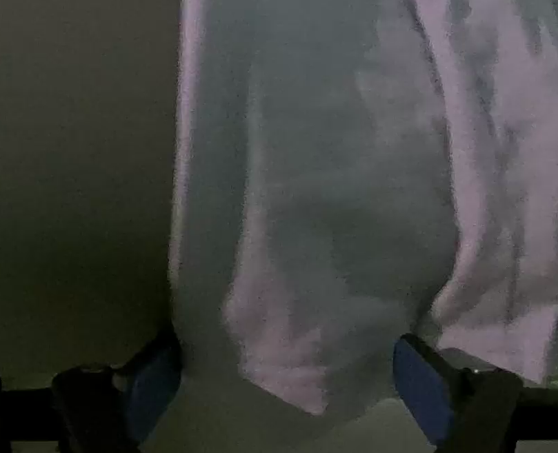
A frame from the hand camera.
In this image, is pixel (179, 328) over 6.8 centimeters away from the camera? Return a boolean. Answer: true
